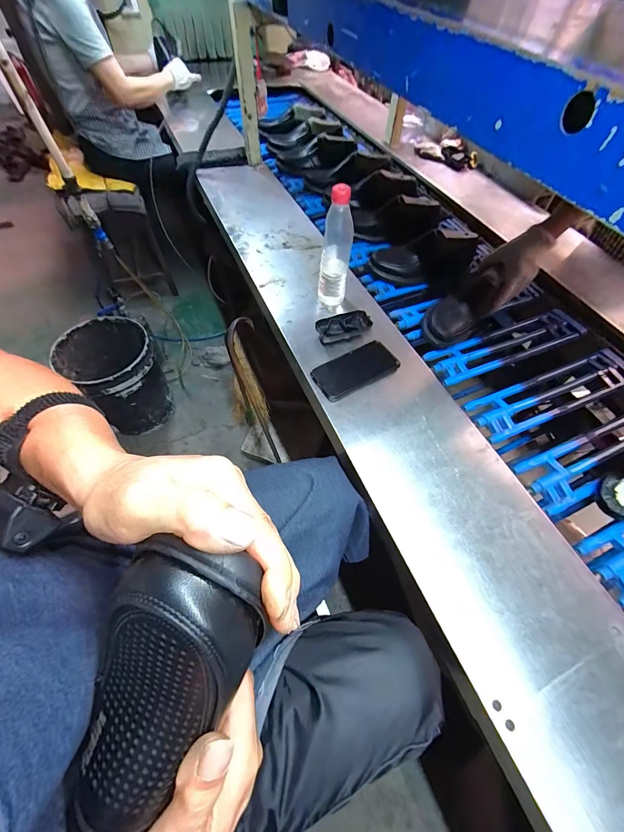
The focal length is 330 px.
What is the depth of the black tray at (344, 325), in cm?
67.4
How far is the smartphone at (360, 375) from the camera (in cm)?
62.9
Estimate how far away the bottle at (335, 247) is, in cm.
64.7
